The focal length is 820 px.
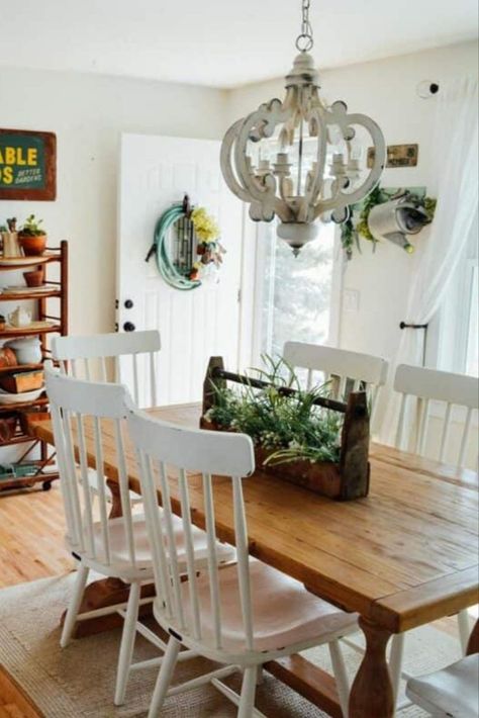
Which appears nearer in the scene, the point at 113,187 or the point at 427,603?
the point at 427,603

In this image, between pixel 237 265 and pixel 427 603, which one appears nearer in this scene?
pixel 427 603

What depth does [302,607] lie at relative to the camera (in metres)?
2.23

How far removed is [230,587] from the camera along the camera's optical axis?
233 centimetres

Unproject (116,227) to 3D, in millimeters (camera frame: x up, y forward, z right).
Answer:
(815, 5070, -759)

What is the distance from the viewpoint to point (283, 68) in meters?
4.61

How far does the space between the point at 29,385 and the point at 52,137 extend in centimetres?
147

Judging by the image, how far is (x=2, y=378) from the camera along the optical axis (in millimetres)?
4547

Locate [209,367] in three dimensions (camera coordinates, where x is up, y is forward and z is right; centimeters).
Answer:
(-3, 279, -10)

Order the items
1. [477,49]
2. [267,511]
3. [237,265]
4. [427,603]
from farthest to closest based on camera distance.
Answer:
1. [237,265]
2. [477,49]
3. [267,511]
4. [427,603]

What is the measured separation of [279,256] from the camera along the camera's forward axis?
212 inches

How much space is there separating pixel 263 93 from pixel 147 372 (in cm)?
190

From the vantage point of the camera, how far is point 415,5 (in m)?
3.24

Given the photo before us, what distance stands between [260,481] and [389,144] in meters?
2.52

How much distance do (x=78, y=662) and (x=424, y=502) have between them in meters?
1.38

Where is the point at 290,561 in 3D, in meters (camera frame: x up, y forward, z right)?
(-0.46, 1.86, 0.12)

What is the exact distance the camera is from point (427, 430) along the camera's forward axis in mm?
4148

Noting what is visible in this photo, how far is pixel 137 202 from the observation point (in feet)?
16.3

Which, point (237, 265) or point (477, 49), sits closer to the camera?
point (477, 49)

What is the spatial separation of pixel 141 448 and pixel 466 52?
111 inches

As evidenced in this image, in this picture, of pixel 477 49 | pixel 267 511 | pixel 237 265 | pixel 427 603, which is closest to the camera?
pixel 427 603

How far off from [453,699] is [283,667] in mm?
877

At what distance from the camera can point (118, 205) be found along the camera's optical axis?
16.2 ft
